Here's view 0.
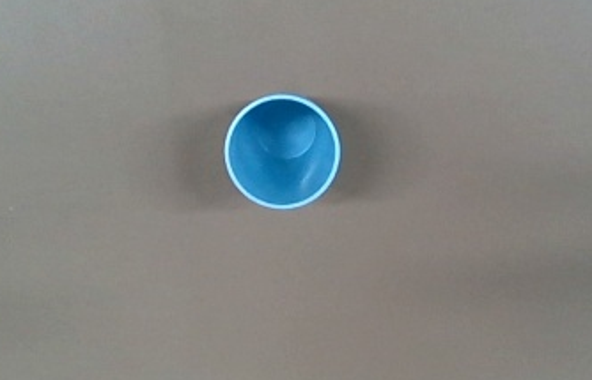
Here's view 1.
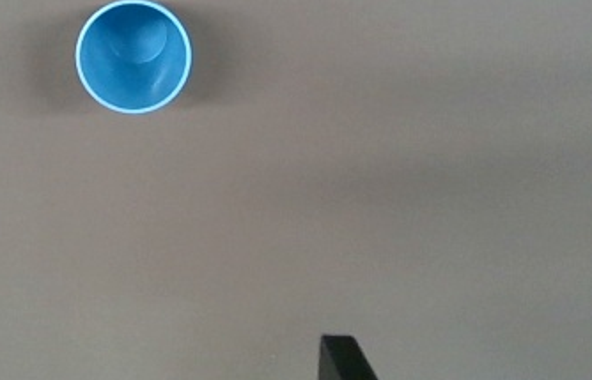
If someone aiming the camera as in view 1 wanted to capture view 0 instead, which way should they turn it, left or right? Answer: left
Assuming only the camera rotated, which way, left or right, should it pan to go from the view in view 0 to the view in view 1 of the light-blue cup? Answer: right
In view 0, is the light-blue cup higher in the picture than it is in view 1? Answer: no
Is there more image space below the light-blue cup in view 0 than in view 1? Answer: no
